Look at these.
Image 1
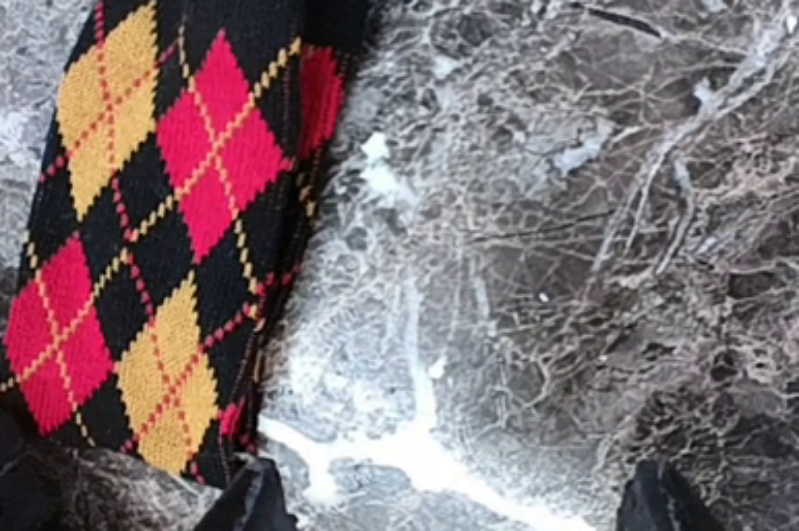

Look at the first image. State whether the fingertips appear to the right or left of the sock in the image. Right.
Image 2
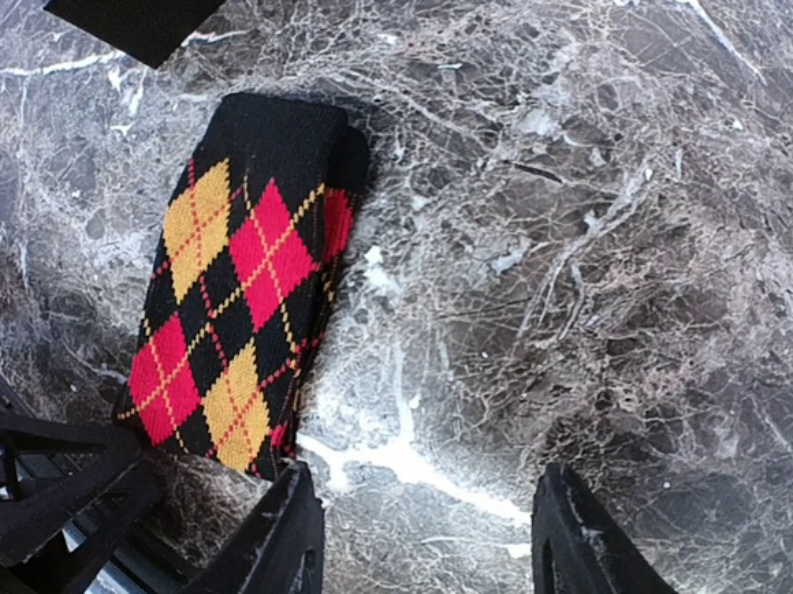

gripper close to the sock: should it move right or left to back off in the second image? Right.
